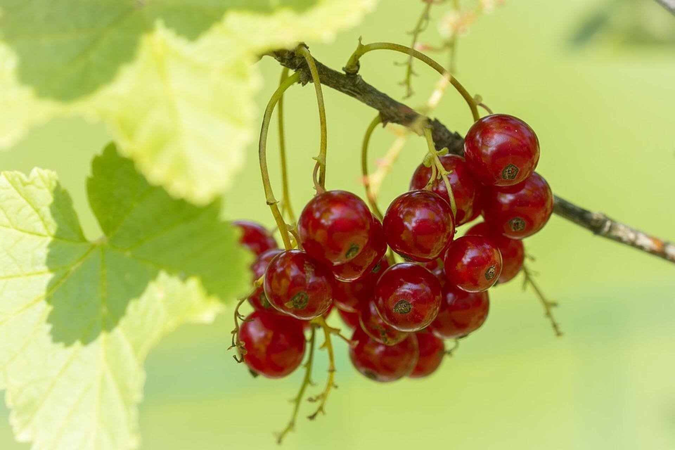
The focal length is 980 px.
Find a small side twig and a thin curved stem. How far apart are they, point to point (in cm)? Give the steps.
Small side twig: pixel (301, 391), depth ≈ 13.1 cm
Thin curved stem: pixel (264, 157), depth ≈ 10.9 cm
Offset across the image ≈ 3.0 cm
Depth offset = 13.1 − 10.9 = 2.2 cm
Straight-line distance = √(offset across the image² + depth offset²) = √(3.0² + 2.2²) = 3.7 cm
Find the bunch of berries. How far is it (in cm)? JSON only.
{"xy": [412, 284], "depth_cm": 11.9}
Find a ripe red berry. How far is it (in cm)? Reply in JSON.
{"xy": [335, 226], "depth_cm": 10.8}
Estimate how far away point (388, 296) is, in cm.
11.9
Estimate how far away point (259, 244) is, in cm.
14.5
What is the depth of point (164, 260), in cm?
10.4
